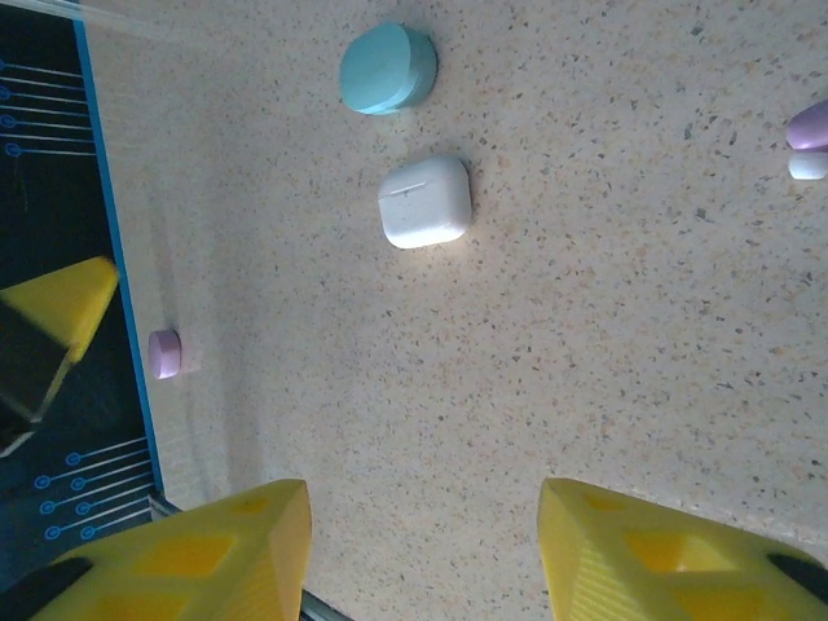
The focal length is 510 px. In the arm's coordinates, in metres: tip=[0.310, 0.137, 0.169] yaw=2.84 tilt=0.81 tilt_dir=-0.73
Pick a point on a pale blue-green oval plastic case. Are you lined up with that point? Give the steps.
Pale blue-green oval plastic case: pixel (390, 65)
Spot straight below the gripper: (690, 354)
Gap right in the picture ≈ -0.143 m
Gap up in the picture ≈ 0.138 m
Picture right, in the arm's axes = (cos(yaw), sin(yaw)) = (cos(2.84), sin(2.84)) = (-0.955, 0.297)
Picture up, in the arm's axes = (-sin(yaw), cos(yaw)) = (-0.297, -0.955)
Move = gap right * picture right + gap up * picture up = -0.143 * (-0.955, 0.297) + 0.138 * (-0.297, -0.955) = (0.096, -0.174) m
Goal = tip + move = (0.310, 0.137) + (0.096, -0.174) = (0.406, -0.037) m
Distance to move = sqrt(0.096^2 + (-0.174)^2) = 0.199 m
Lined up (within 0.02 m)? 0.199 >= 0.02, so no
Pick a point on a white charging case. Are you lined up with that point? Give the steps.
White charging case: pixel (423, 197)
Spot straight below the gripper: (690, 354)
Gap right in the picture ≈ -0.126 m
Gap up in the picture ≈ 0.070 m
Picture right, in the arm's axes = (cos(yaw), sin(yaw)) = (cos(2.84), sin(2.84)) = (-0.955, 0.297)
Picture up, in the arm's axes = (-sin(yaw), cos(yaw)) = (-0.297, -0.955)
Move = gap right * picture right + gap up * picture up = -0.126 * (-0.955, 0.297) + 0.070 * (-0.297, -0.955) = (0.100, -0.104) m
Goal = tip + move = (0.310, 0.137) + (0.100, -0.104) = (0.410, 0.033) m
Distance to move = sqrt(0.100^2 + (-0.104)^2) = 0.144 m
Lined up (within 0.02 m)? 0.144 >= 0.02, so no
